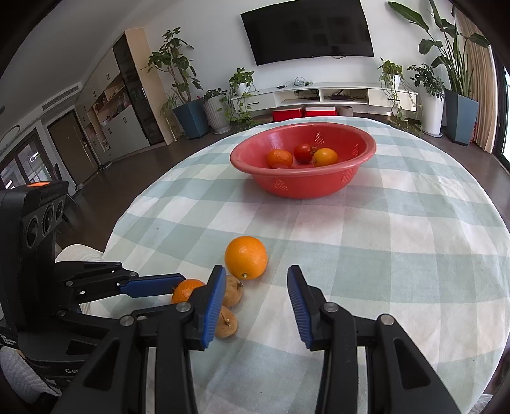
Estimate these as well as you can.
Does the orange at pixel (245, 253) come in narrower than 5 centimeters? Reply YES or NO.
YES
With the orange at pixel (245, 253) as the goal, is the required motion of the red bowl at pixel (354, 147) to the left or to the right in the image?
left
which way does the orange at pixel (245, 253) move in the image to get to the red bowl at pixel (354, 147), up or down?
up
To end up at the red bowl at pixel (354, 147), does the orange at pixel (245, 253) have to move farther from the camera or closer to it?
farther
